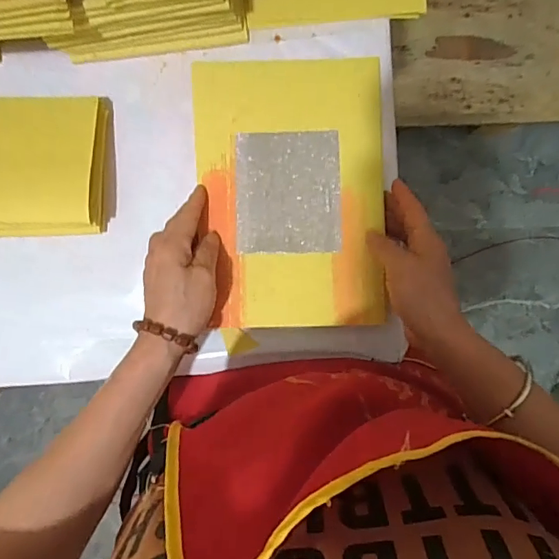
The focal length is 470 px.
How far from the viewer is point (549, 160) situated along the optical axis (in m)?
1.312

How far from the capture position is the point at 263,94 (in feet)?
1.339

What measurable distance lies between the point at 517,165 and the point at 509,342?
500mm

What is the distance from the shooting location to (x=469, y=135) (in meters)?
1.281

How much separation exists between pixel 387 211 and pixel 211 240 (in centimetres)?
15.5

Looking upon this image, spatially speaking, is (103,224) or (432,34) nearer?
(103,224)

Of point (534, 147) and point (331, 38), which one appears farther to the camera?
point (534, 147)

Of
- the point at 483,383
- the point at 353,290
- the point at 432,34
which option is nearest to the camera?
the point at 483,383

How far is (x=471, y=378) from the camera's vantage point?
0.326 metres

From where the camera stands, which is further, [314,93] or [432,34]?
[432,34]

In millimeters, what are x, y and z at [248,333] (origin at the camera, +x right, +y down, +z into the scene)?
(-28, 49, 428)

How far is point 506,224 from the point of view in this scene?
1.359 m

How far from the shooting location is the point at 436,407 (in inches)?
13.50

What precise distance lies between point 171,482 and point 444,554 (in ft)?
0.391

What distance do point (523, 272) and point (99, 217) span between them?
1236mm

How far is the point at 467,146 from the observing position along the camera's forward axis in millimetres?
1285

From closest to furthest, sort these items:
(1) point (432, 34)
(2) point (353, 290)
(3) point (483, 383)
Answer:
(3) point (483, 383), (2) point (353, 290), (1) point (432, 34)

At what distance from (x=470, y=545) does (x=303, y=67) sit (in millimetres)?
367

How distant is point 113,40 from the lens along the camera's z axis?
0.411m

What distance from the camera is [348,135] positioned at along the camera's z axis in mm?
410

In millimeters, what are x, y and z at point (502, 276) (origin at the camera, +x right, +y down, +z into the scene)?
(625, -9, 1321)

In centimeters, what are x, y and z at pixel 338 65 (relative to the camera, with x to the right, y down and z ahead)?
(5.0, -18.3, 40.4)

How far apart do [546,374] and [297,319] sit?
1.226 meters
